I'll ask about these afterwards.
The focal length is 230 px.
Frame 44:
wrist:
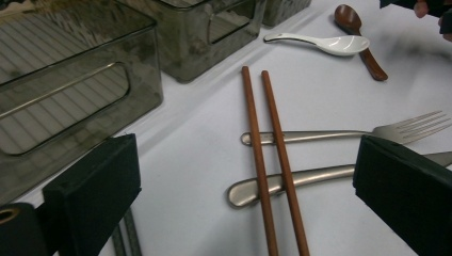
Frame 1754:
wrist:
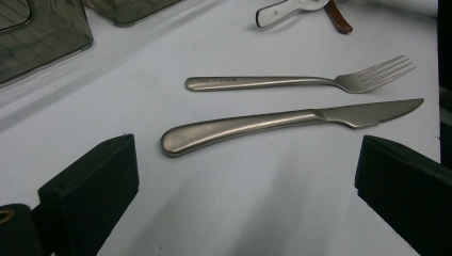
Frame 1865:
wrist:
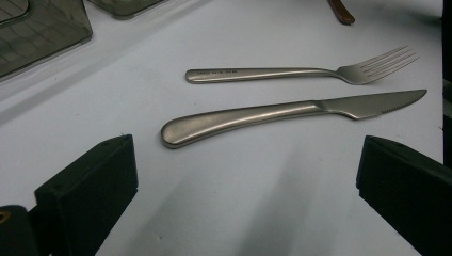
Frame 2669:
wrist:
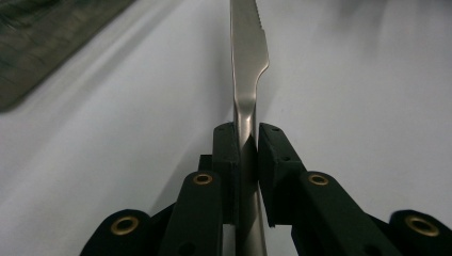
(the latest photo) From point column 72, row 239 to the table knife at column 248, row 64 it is 11.6 cm.
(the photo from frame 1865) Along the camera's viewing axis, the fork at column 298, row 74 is 19.1 cm out.
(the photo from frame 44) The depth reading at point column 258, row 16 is 28.9 cm.
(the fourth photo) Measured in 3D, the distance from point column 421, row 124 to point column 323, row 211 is 14.8 cm.
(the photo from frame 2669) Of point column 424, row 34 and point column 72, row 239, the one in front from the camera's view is point column 72, row 239.
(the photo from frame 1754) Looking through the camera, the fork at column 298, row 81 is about 19.3 cm away.
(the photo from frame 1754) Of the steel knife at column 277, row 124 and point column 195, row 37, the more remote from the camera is point column 195, row 37.
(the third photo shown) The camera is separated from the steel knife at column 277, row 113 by 16.0 cm.
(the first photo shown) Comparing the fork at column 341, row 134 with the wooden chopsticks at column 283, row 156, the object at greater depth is the fork.
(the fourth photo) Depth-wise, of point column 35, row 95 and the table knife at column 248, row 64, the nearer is the table knife at column 248, row 64.
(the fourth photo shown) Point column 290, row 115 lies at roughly 14.8 cm from the camera.
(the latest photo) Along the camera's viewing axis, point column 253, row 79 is 11.2 cm out.
